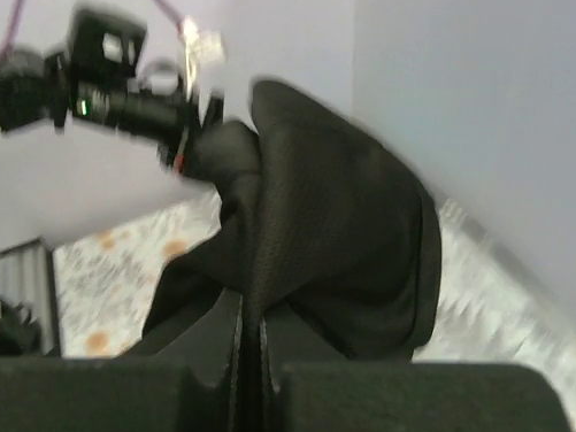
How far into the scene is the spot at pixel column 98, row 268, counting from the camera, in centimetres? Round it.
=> 84 cm
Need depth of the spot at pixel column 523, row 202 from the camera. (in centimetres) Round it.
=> 71 cm
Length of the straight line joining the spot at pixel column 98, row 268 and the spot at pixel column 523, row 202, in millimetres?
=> 745 mm
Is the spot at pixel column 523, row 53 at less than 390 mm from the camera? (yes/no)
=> No
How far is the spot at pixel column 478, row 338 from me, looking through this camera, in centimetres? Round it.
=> 69 cm
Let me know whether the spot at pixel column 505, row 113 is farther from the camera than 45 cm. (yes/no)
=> Yes
